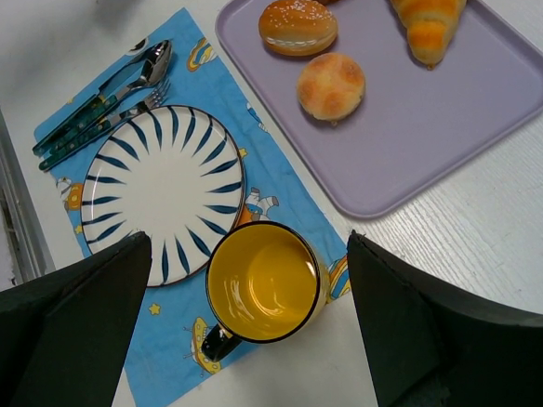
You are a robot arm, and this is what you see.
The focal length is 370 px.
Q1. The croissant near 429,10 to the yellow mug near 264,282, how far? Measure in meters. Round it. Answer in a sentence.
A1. Measured point to point, the croissant near 429,10 and the yellow mug near 264,282 are 0.29 m apart.

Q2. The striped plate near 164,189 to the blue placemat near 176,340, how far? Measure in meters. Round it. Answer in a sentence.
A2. Measured point to point, the striped plate near 164,189 and the blue placemat near 176,340 are 0.16 m apart.

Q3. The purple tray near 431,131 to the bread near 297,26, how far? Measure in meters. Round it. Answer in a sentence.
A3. Measured point to point, the purple tray near 431,131 and the bread near 297,26 are 0.17 m apart.

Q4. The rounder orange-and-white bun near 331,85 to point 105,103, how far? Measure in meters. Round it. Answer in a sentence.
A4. Measured point to point, the rounder orange-and-white bun near 331,85 and point 105,103 are 0.29 m apart.

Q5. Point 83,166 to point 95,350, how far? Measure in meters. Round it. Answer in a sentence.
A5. Measured point to point, point 83,166 and point 95,350 are 0.41 m apart.

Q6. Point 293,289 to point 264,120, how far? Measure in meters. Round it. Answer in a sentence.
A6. Measured point to point, point 293,289 and point 264,120 are 0.18 m apart.

